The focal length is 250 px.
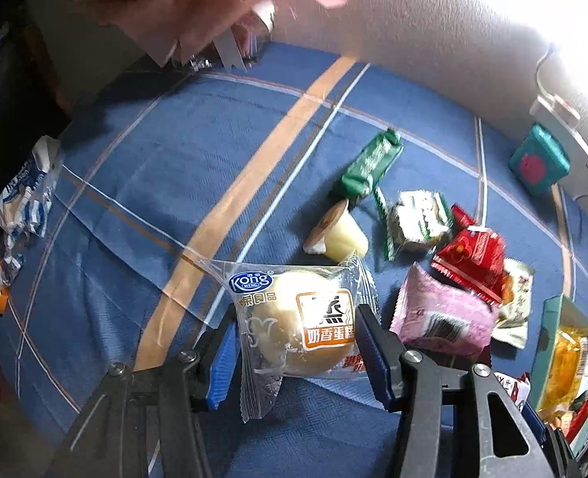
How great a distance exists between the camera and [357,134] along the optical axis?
9.63 inches

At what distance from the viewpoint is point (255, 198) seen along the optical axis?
0.21 meters

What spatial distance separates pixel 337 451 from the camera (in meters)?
0.13

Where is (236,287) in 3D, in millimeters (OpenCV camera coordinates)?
(-28, 24, 117)

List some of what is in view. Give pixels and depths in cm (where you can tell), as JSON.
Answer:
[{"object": "blue checked cloth", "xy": [158, 163], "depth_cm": 22.6}, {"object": "blue-white wrapper", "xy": [24, 198]}, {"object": "clear-wrapped round cake", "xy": [282, 316]}]

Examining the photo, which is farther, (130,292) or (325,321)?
(130,292)

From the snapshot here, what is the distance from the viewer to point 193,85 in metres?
0.28

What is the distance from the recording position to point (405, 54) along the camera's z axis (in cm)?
27.0

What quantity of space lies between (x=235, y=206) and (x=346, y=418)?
7.63 inches

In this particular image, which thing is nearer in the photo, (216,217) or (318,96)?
(216,217)

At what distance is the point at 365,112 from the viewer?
26.0 cm

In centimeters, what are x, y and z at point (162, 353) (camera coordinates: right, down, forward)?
(-10.4, 8.9, 15.9)

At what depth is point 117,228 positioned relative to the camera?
19.7cm

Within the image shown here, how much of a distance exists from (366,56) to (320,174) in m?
0.27

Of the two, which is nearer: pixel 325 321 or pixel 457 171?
pixel 325 321

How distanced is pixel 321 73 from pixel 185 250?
295 millimetres

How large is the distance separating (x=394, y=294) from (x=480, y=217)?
143 mm

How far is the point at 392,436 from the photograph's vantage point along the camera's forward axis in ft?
0.45
